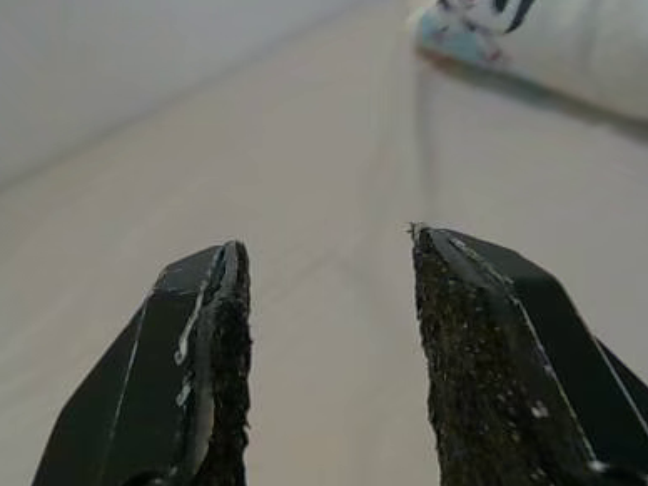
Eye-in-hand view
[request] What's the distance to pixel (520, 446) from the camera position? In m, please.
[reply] 0.070 m
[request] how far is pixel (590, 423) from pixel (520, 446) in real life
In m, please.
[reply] 0.008 m
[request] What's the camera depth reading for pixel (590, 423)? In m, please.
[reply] 0.065 m
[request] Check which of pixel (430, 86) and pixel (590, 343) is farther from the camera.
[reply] pixel (430, 86)
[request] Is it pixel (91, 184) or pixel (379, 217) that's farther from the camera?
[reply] pixel (91, 184)
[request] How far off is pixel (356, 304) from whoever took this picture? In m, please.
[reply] 0.427 m
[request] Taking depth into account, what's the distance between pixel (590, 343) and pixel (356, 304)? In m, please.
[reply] 0.356 m
